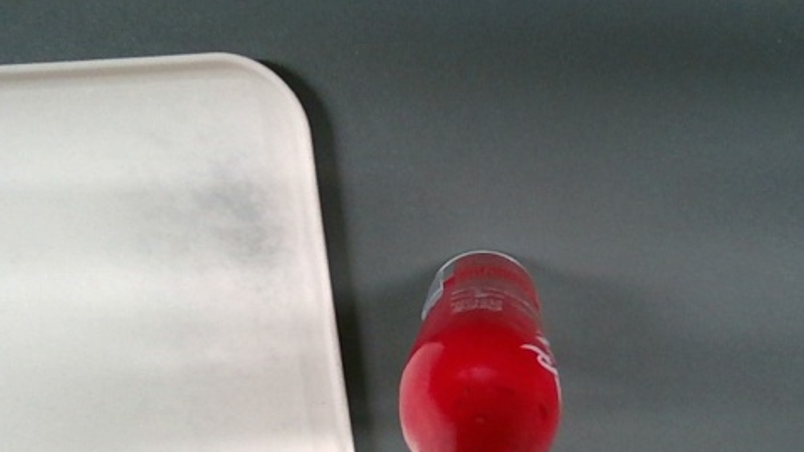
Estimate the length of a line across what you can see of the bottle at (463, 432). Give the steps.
Physical span ≈ 4.2 cm
Opposite edges: (403, 432), (553, 432)
Apparent span = 553 - 403 = 150 px
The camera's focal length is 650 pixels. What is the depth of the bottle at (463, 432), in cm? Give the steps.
Distance = focal length × physical span / apparent span = 650 × 4.2 / 150 = 18.2 cm
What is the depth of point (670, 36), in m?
0.276
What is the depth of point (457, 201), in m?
0.293
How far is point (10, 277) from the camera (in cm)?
29.4
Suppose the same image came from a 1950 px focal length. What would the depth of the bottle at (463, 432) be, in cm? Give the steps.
Distance = focal length × physical span / apparent span = 1950 × 4.2 / 150 = 54.6 cm
